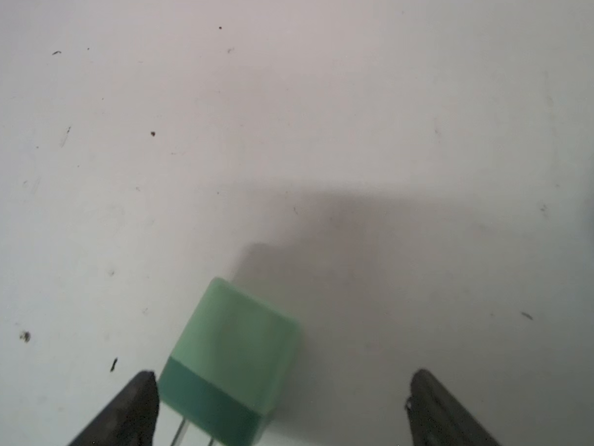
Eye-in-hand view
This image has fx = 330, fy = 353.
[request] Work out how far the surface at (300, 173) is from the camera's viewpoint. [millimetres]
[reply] Looking through the camera, the surface at (300, 173) is about 172 millimetres away.
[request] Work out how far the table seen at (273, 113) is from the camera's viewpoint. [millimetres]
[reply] Looking through the camera, the table seen at (273, 113) is about 186 millimetres away.
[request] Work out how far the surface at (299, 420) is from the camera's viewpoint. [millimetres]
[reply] Looking through the camera, the surface at (299, 420) is about 138 millimetres away.
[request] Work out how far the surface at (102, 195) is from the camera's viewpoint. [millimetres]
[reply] Looking through the camera, the surface at (102, 195) is about 184 millimetres away.
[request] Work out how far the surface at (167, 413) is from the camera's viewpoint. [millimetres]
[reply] Looking through the camera, the surface at (167, 413) is about 145 millimetres away.
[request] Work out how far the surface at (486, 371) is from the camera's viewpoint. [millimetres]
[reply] Looking through the camera, the surface at (486, 371) is about 136 millimetres away.
